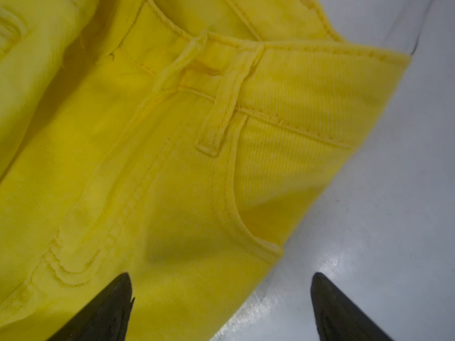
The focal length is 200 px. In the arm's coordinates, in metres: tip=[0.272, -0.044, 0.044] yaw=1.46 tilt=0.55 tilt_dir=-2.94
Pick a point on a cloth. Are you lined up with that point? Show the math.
Cloth: at (157, 168)
Where the gripper would land: (227, 256)
Error right in the picture ≈ -0.034 m
Error up in the picture ≈ 0.051 m
Picture right, in the arm's axes = (cos(yaw), sin(yaw)) = (cos(1.46), sin(1.46)) = (0.111, 0.994)
Picture up, in the arm's axes = (-sin(yaw), cos(yaw)) = (-0.994, 0.111)
Move = error right × picture right + error up × picture up = -0.034 × (0.111, 0.994) + 0.051 × (-0.994, 0.111) = (-0.054, -0.028) m
Goal = tip + move = (0.272, -0.044) + (-0.054, -0.028) = (0.218, -0.072) m
Distance to move = √((-0.054)² + (-0.028)²) = 0.061 m
Lined up (within 0.02 m)? 0.061 ≥ 0.02, so no
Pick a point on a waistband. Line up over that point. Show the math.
Waistband: at (318, 86)
Where the gripper would land: (227, 256)
Error right in the picture ≈ 0.043 m
Error up in the picture ≈ 0.080 m
Picture right, in the arm's axes = (cos(yaw), sin(yaw)) = (cos(1.46), sin(1.46)) = (0.111, 0.994)
Picture up, in the arm's axes = (-sin(yaw), cos(yaw)) = (-0.994, 0.111)
Move = error right × picture right + error up × picture up = 0.043 × (0.111, 0.994) + 0.080 × (-0.994, 0.111) = (-0.075, 0.052) m
Goal = tip + move = (0.272, -0.044) + (-0.075, 0.052) = (0.197, 0.008) m
Distance to move = √((-0.075)² + 0.052²) = 0.091 m
Lined up before moving (within 0.02 m)? 0.091 ≥ 0.02, so no
